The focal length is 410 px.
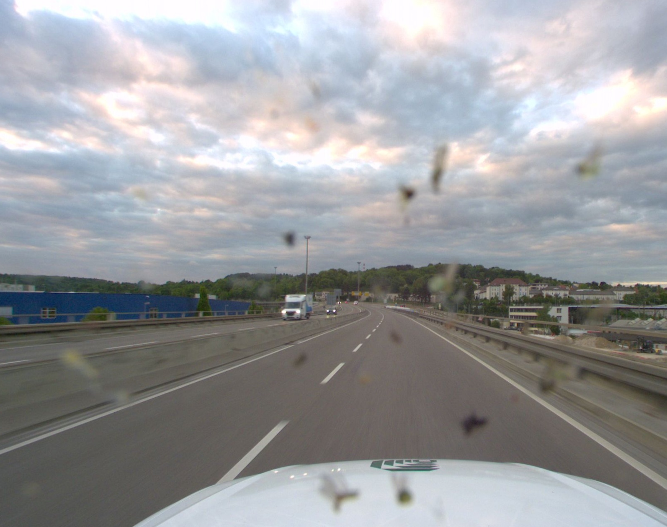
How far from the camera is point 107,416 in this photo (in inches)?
251

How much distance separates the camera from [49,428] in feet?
19.1

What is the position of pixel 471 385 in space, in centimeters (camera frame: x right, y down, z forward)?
(268, 232, 736)

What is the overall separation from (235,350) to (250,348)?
3.32 feet

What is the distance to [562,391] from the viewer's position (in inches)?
237

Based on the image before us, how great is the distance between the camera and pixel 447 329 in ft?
77.8

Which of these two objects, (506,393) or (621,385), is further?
(506,393)

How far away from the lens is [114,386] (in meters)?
8.22

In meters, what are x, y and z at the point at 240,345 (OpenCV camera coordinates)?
(-3.16, 2.91, 14.85)

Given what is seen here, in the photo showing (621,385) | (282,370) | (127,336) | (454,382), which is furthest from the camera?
(127,336)

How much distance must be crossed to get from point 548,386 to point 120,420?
268 inches

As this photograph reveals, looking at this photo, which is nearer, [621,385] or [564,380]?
[621,385]

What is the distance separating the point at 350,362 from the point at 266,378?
289 cm

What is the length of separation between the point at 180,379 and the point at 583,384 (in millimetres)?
8227

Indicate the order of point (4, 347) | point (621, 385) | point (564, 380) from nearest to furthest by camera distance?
point (621, 385)
point (564, 380)
point (4, 347)

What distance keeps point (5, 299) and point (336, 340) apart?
9528 centimetres

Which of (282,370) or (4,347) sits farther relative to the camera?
(4,347)

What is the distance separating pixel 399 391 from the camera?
7105mm

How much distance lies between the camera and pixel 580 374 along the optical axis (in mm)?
6614

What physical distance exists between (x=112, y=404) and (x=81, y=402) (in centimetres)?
41

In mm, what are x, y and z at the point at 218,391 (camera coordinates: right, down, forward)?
(-2134, 2431, 8021)

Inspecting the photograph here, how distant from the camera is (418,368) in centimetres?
959

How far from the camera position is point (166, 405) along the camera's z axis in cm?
696
